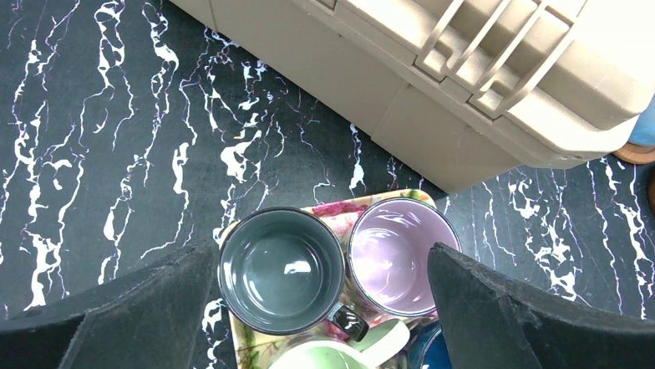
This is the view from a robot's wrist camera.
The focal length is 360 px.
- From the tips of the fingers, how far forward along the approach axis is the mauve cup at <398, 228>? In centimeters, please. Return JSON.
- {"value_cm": 10.3}
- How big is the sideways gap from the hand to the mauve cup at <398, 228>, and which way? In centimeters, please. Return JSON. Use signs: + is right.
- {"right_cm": 6.6}
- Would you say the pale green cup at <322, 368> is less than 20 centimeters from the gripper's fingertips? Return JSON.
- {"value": true}
